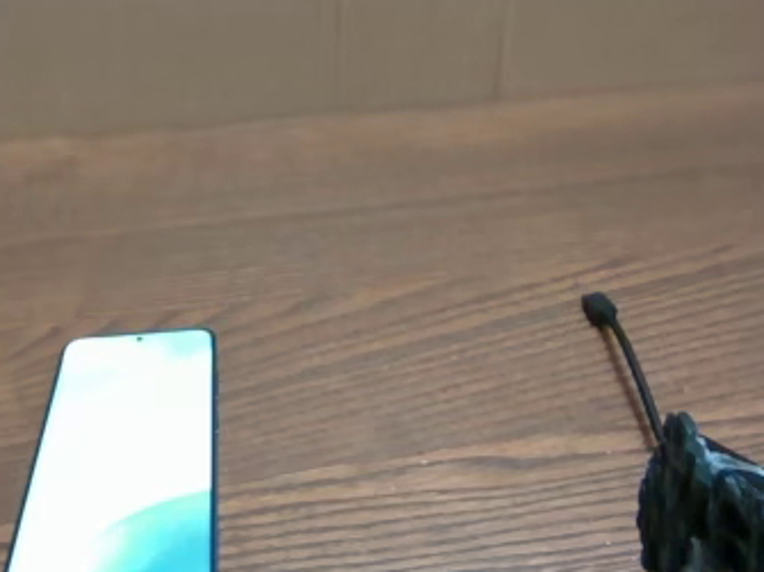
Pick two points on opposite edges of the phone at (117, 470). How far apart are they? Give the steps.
Real span ≈ 7.3 cm
Endpoints: (33, 470), (213, 470)
Span in pixels = 213 - 33 = 180 px
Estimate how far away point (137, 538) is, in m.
0.271
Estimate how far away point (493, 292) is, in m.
0.415
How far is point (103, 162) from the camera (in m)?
0.563
